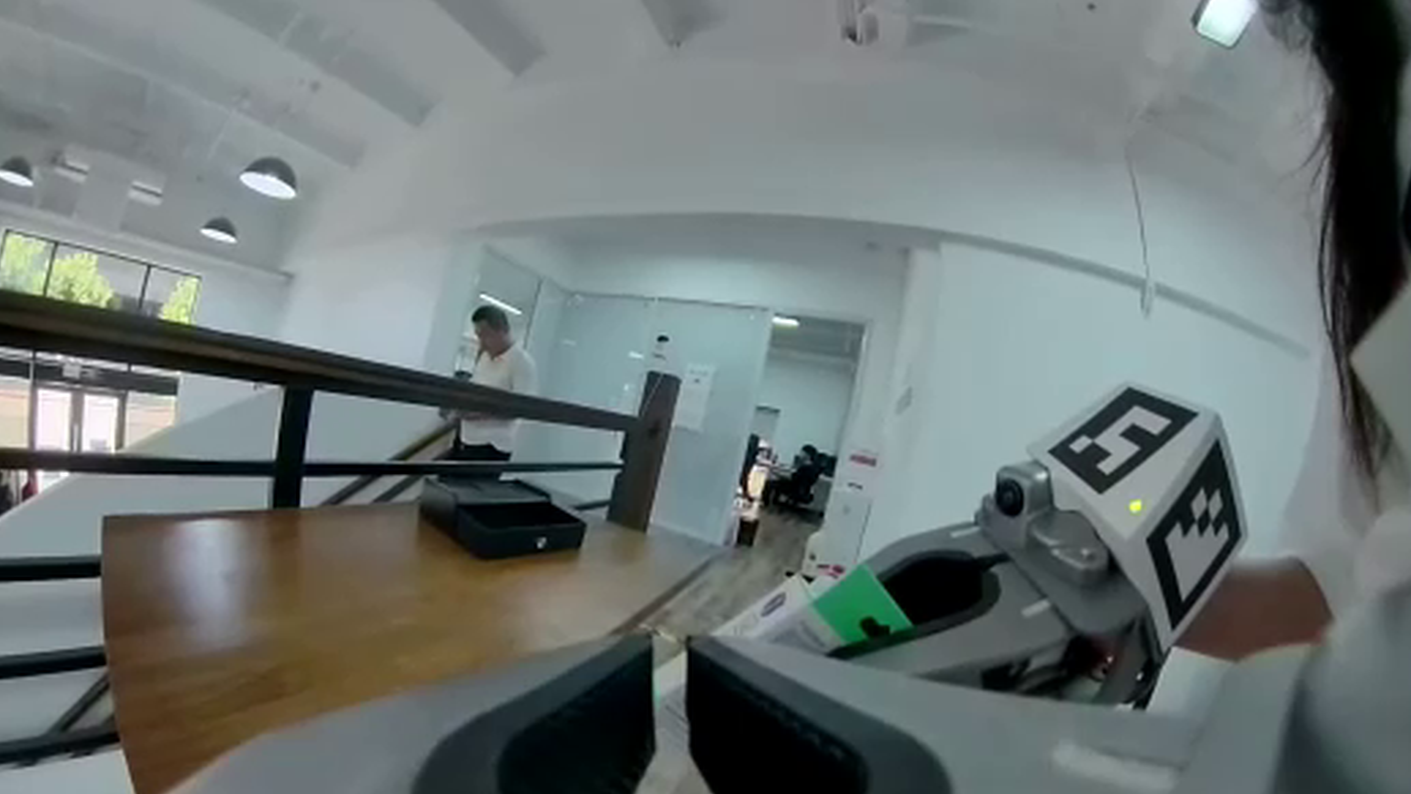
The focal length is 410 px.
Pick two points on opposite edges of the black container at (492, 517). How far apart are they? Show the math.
Actual size ≈ 31.5 cm
Edge pixels: (427, 519), (582, 519)
Apparent size = 582 − 427 = 155 px
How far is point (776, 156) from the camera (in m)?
1.85
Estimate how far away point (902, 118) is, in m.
1.61
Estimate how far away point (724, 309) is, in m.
3.83
